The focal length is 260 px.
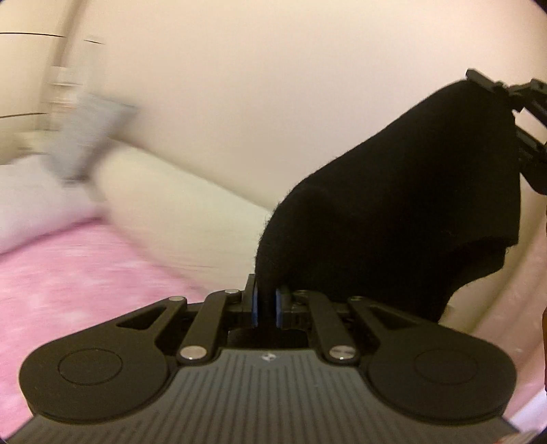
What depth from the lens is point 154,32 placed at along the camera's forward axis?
0.80 m

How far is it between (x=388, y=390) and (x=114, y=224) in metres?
0.97

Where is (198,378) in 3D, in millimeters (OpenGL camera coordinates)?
(-17, -38, -51)

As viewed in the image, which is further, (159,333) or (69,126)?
(69,126)

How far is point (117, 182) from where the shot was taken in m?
0.79

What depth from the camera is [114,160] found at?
2.680 ft

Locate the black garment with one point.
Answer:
(393, 205)

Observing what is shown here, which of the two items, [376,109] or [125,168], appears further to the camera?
[125,168]

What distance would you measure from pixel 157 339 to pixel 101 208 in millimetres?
910

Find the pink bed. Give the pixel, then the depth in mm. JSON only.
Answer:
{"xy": [85, 273], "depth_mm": 595}

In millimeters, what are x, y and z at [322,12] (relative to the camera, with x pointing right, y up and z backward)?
(166, 649, -593)

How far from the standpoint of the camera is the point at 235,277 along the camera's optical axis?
698mm

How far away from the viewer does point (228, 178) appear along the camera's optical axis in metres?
0.83

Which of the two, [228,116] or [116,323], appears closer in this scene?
[116,323]

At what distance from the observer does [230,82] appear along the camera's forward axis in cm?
75.4

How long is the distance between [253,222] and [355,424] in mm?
675

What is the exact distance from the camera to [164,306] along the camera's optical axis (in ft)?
0.29

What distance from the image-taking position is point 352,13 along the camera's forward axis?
22.08 inches

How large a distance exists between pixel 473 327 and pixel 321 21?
1.17 meters
